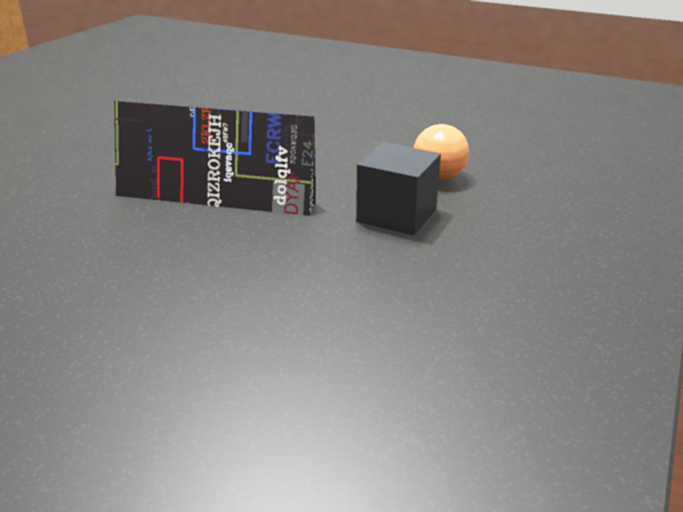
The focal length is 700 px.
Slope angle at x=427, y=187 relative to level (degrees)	90
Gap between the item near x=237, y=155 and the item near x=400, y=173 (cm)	3.2
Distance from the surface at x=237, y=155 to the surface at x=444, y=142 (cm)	14.2
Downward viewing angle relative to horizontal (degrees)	32
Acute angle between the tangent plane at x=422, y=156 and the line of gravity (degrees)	90
